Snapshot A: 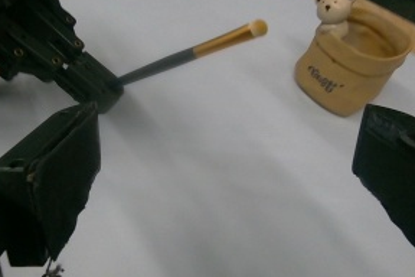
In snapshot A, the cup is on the right.
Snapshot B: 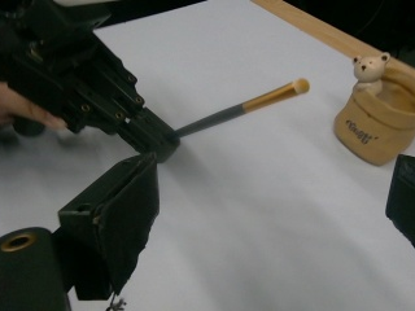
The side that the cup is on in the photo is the right.
